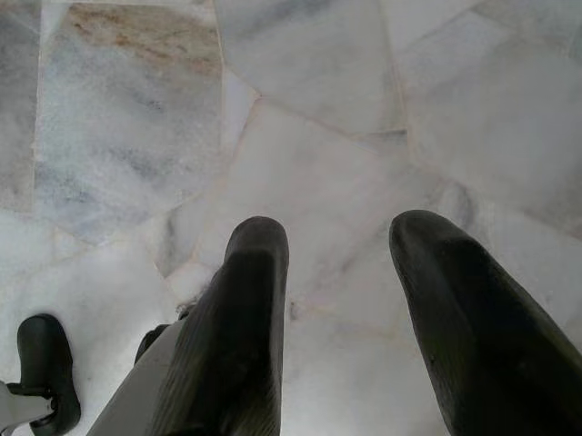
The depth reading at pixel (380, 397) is 0.65 meters.
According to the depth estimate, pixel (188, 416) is 0.09 meters from the camera.
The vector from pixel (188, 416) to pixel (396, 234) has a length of 0.07 meters.
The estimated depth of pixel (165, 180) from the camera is 0.64 meters.
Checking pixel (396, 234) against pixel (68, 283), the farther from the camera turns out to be pixel (68, 283).
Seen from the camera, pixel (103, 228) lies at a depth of 0.63 meters.
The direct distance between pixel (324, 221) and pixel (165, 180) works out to 0.29 meters.
